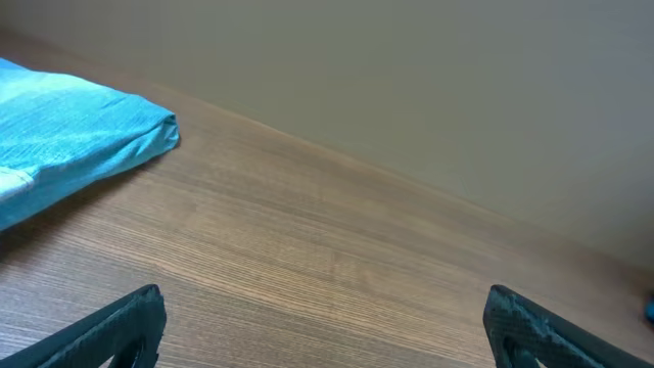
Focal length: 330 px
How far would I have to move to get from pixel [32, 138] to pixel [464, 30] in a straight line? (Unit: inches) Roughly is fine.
22 inches
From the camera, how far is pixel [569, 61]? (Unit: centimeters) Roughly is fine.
53 centimeters
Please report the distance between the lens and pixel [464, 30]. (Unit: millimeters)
515 millimeters
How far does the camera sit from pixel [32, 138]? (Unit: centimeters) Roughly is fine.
30 centimeters
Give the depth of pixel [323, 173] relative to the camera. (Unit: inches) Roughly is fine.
21 inches
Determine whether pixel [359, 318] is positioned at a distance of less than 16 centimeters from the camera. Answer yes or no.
no
